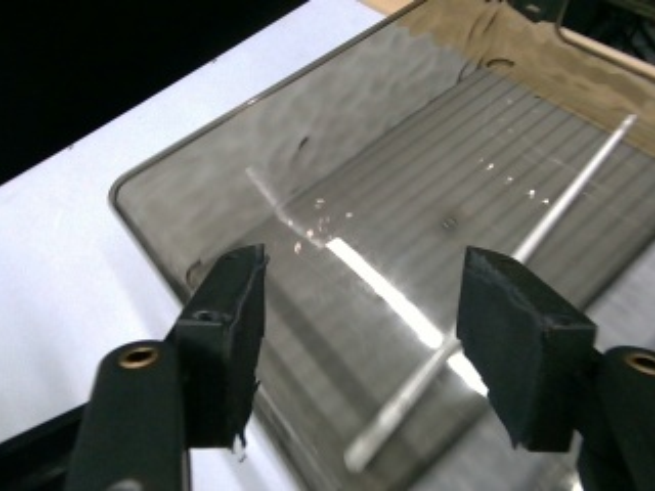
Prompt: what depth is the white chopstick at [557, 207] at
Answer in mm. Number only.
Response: 236

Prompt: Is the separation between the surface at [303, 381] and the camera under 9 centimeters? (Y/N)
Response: N

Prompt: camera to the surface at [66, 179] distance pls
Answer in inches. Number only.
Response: 11.8

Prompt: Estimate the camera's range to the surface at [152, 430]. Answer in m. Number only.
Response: 0.053

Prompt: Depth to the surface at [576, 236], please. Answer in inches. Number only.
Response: 8.9

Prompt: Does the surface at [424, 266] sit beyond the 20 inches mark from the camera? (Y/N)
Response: N

